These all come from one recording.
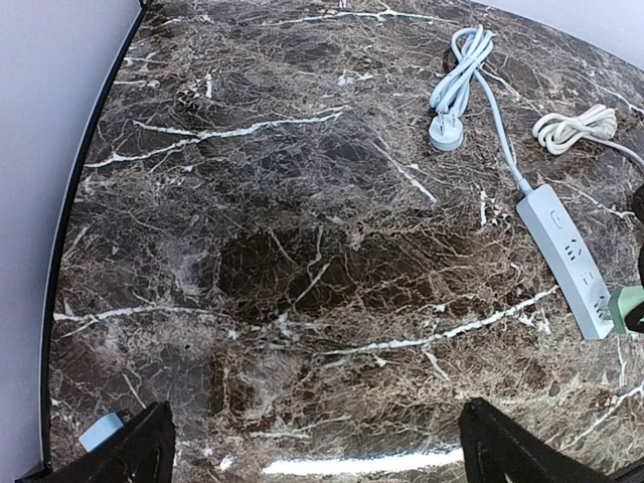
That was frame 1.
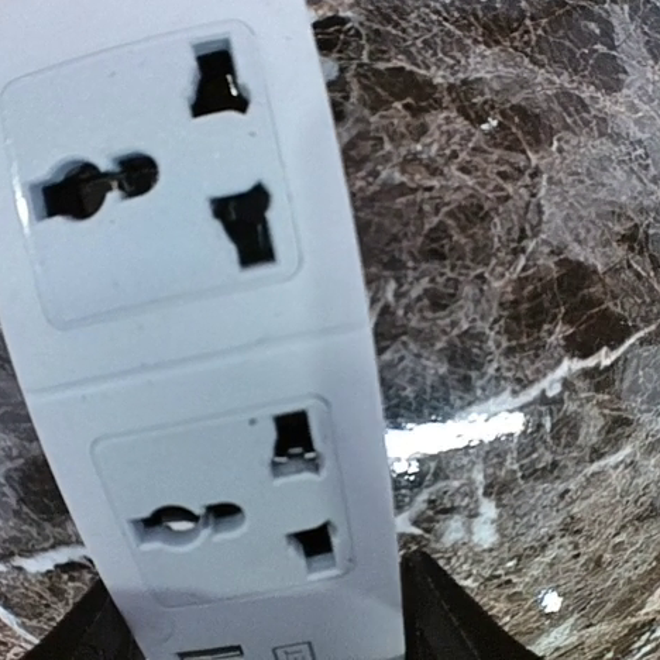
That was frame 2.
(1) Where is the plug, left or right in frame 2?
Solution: Left
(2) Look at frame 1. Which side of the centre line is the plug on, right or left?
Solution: Right
